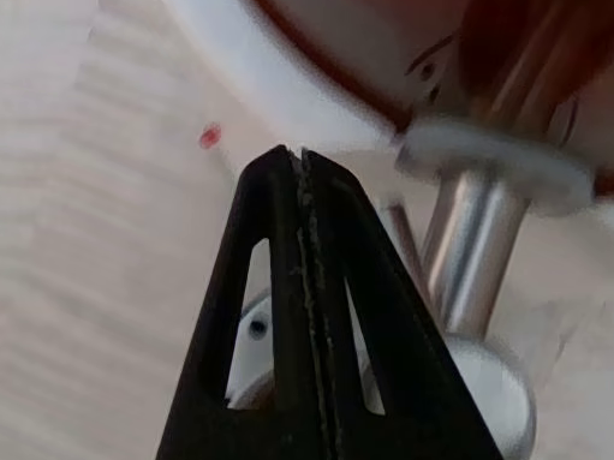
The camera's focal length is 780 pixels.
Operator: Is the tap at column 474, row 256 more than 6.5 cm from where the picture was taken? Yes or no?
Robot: Yes.
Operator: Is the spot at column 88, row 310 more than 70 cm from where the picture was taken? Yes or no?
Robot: No.
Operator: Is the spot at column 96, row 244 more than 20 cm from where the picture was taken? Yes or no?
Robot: Yes.
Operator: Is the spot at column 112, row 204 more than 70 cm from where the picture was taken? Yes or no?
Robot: No.
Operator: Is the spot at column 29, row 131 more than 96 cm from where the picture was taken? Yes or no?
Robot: No.
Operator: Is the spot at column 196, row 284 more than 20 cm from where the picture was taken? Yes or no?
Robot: Yes.
